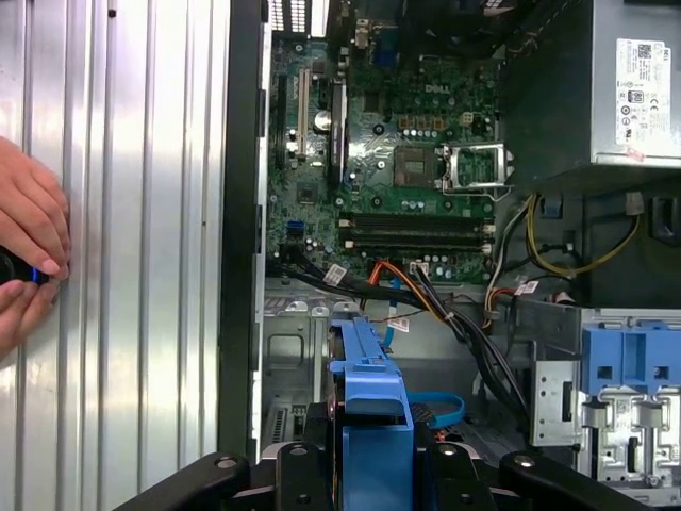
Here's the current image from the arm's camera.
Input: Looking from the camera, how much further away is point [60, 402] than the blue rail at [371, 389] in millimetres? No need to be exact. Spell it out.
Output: Three hundred millimetres.
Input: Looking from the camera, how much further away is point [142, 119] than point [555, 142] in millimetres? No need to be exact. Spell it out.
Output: Eighty-six millimetres.
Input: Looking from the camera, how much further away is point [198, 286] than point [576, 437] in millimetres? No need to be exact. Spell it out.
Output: One hundred thirty-eight millimetres.
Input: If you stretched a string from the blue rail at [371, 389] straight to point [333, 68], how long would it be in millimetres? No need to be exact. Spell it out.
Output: Three hundred eighty-three millimetres.
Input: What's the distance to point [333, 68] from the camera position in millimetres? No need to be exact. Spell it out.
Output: Four hundred twenty-nine millimetres.
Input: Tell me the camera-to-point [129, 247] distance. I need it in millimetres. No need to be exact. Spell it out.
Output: Four hundred thirty-three millimetres.
